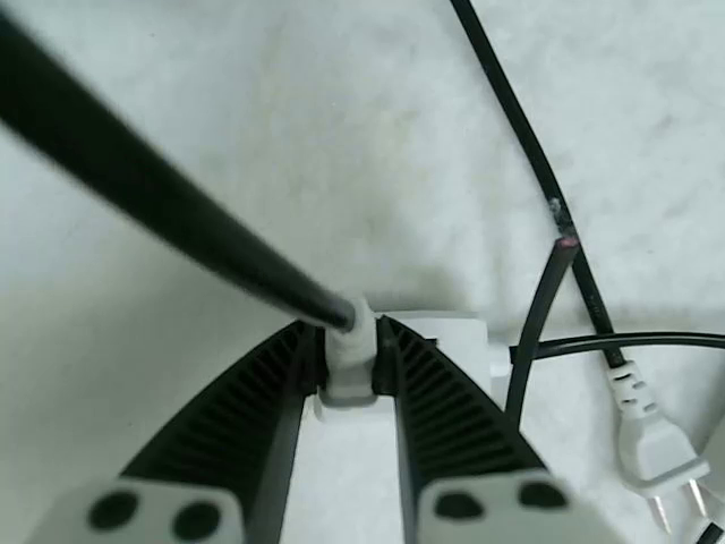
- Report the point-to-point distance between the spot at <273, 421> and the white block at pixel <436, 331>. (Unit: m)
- about 0.057m
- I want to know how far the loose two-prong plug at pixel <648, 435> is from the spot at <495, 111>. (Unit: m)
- about 0.098m
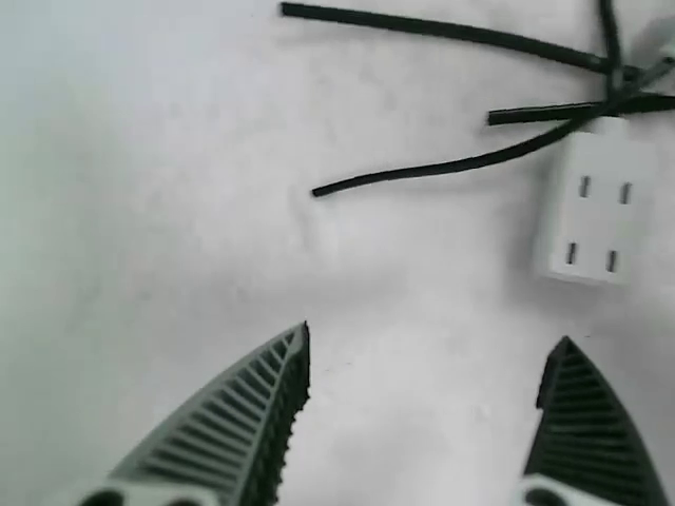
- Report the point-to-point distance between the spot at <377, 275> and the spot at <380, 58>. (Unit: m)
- about 0.083m
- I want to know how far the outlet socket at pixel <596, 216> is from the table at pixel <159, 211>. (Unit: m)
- about 0.166m
